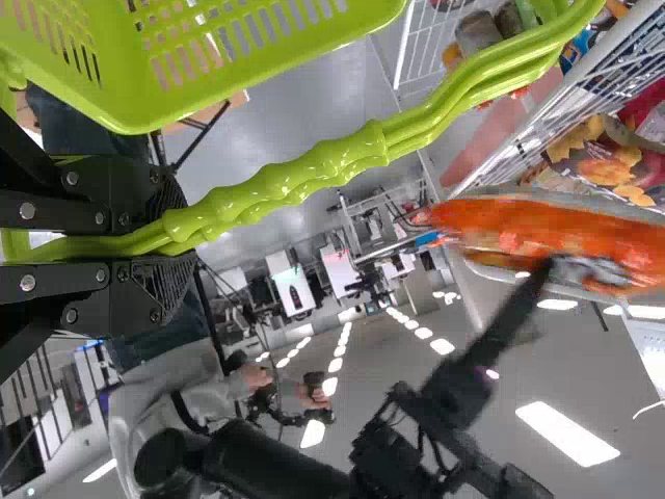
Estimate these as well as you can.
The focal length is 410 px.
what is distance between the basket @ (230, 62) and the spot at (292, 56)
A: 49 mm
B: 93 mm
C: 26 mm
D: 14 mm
A
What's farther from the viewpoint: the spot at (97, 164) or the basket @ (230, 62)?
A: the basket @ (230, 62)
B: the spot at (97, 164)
A
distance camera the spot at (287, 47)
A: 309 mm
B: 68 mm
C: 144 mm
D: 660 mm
A
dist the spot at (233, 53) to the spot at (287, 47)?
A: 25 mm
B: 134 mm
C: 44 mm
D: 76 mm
C
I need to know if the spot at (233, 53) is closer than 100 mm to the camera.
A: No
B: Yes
A
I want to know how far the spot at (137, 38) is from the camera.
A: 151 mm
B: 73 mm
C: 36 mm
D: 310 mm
D
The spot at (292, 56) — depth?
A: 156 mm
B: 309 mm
B
